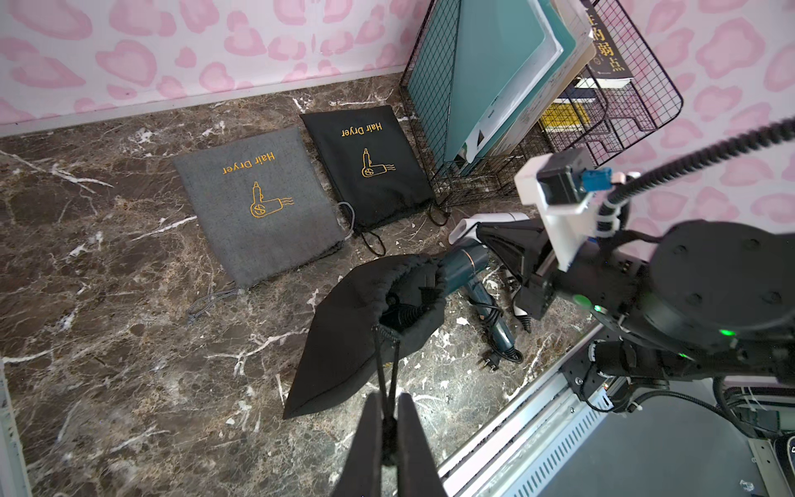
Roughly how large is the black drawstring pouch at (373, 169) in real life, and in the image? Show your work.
Real span ~ 23.4 cm
Opposite edges: (346, 110), (397, 219)
Span in the image = sqrt((397 - 346)**2 + (219 - 110)**2) = 120 px
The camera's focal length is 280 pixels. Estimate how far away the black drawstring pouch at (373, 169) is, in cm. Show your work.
Depth = focal length * real span / span in the image = 280 * 23.4 / 120 = 54.6 cm
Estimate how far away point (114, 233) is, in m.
0.408
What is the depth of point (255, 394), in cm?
39.8
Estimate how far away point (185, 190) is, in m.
0.448
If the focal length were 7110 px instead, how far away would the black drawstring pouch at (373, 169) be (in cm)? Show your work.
Depth = focal length * real span / span in the image = 7110 * 23.4 / 120 = 1386.5 cm
